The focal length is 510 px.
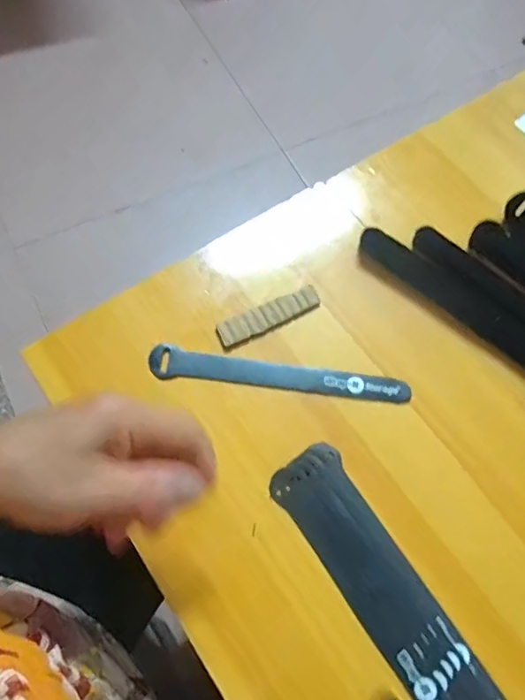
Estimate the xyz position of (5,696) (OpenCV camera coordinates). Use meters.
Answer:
(-0.106, 0.143, 0.210)

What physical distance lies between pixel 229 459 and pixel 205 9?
168.7 cm

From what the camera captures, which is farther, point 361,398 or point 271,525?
point 361,398

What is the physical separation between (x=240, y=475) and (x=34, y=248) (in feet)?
2.865

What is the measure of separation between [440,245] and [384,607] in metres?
0.287

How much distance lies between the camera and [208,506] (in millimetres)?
347

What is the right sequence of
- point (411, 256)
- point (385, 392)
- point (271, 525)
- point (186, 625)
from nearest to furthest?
point (186, 625), point (271, 525), point (385, 392), point (411, 256)

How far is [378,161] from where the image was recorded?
1.598ft

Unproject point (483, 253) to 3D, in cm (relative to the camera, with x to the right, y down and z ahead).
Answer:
(19.1, -8.4, 44.1)

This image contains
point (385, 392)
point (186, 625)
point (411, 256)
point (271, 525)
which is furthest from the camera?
point (411, 256)

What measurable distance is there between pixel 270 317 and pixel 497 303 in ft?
0.628

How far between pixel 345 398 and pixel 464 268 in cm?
15.9

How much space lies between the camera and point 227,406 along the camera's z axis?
382mm

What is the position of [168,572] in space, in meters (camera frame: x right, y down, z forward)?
(-0.060, 0.143, 0.327)

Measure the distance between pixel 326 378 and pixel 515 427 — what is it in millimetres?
148

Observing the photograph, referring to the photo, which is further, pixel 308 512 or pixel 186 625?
pixel 308 512

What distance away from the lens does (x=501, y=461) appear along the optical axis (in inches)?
14.97

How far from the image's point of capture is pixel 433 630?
325 millimetres

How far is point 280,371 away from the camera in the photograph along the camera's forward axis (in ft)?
1.295

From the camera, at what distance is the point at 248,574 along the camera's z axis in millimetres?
335

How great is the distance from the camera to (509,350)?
0.419 metres

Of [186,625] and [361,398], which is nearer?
[186,625]

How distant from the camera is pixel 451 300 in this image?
1.427ft
